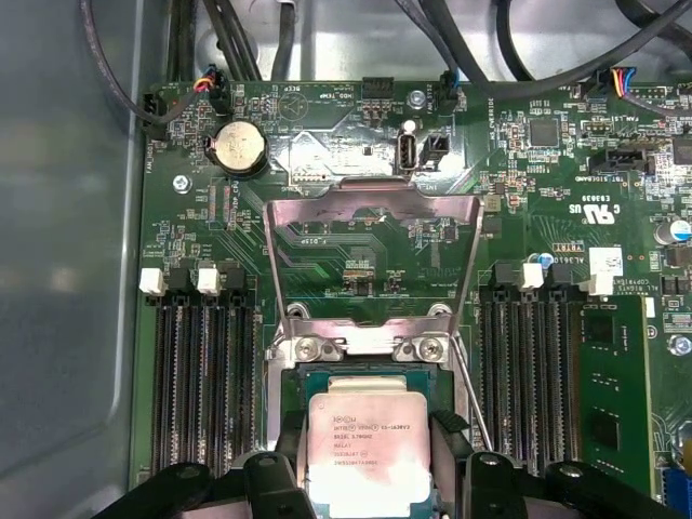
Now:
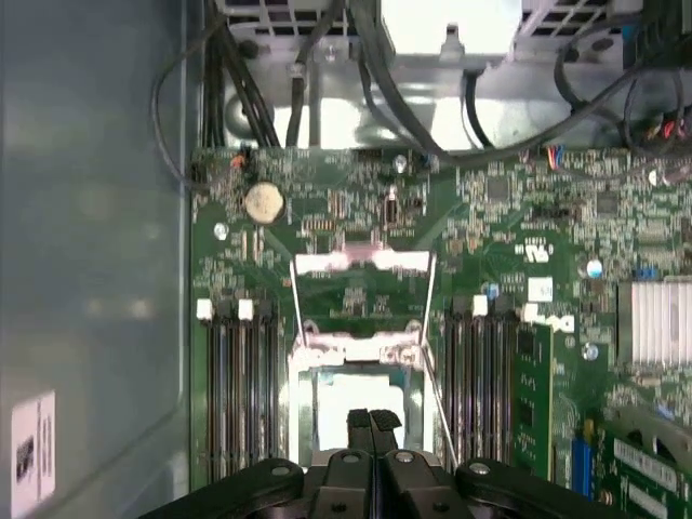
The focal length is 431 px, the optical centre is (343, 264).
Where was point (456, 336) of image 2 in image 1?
[498, 323]
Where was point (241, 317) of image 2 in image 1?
[202, 290]
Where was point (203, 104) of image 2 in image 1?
[169, 39]
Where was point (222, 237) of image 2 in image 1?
[183, 191]
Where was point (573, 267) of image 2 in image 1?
[648, 232]
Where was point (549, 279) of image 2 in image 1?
[617, 248]
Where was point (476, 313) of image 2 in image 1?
[527, 285]
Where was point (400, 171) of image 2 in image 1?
[417, 108]
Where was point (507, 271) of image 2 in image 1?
[561, 238]
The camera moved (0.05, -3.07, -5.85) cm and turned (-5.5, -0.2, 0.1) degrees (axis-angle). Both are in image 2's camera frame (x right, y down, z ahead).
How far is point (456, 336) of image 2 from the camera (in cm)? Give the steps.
Match in image 1: (498, 323)
Lens distortion: small
Without the rotation = (498, 323) rotated by (5.5, 0.2, -0.1) degrees = (498, 281)
Disparity in y = 281 - 336 = -55 px
Pixels from centre = 281 - 264 = 17 px
Depth = (focal length * move down - pixels from centre * move ahead) / disparity = (431 * (-3.07) - 17 * (-5.85)) / (-55) = (-1323.17 - (-99.45)) / (-55) = -1223.72 / (-55) = 22.2 cm
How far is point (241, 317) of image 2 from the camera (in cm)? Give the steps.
Match in image 1: (202, 290)
Lens distortion: small
Without the rotation = (202, 290) rotated by (5.5, 0.2, -0.1) degrees = (204, 249)
Disparity in y = 249 - 317 = -68 px
Pixels from centre = 249 - 264 = -15 px
Depth = (focal length * move down - pixels from centre * move ahead) / disparity = (431 * (-3.07) - (-15) * (-5.85)) / (-68) = (-1323.17 - 87.75) / (-68) = -1410.92 / (-68) = 20.7 cm
